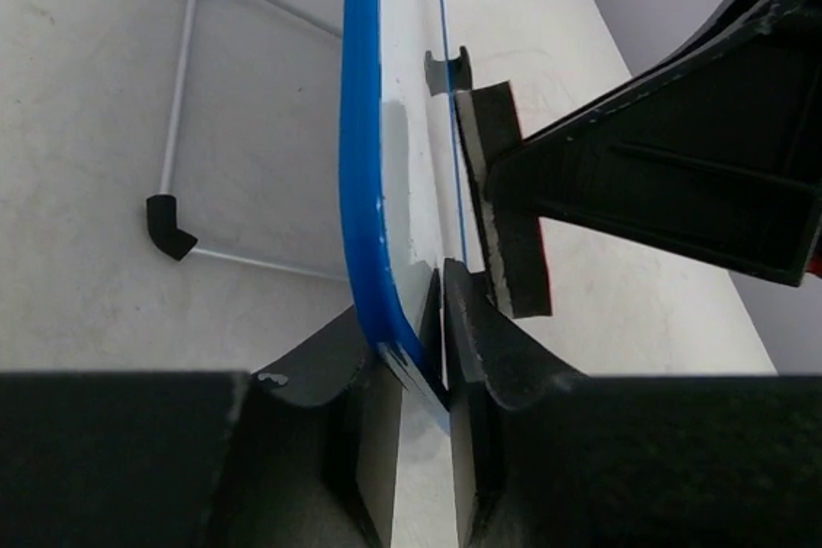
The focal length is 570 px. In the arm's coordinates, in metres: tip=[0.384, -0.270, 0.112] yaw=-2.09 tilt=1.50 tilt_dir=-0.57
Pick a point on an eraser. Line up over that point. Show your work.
Eraser: at (510, 198)
Where the gripper would land: (233, 374)
Error right in the image ≈ 0.014 m
Error up in the image ≈ 0.017 m
Image right, in the arm's axes = (cos(yaw), sin(yaw)) = (cos(-2.09), sin(-2.09)) = (-0.496, -0.868)
Image up, in the arm's axes = (-sin(yaw), cos(yaw)) = (0.868, -0.496)
Move = error right * image right + error up * image up = 0.014 * (-0.496, -0.868) + 0.017 * (0.868, -0.496) = (0.008, -0.021) m
New position = tip + move = (0.384, -0.270) + (0.008, -0.021) = (0.392, -0.291) m
Length of the move = sqrt(0.008^2 + (-0.021)^2) = 0.022 m
Lined up before the move (within 0.02 m)? 0.022 >= 0.02, so no
